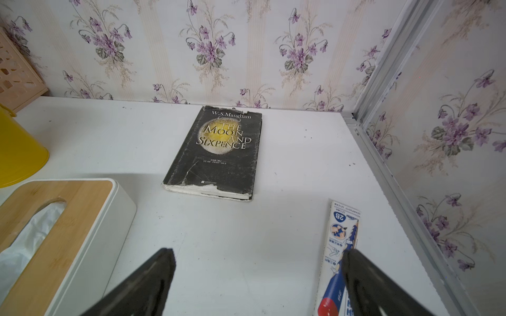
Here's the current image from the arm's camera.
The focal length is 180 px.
approach-axis distance from the jaw tips to the black book: 9 inches
L/R offset from the gripper to the black book: Left by 3 inches
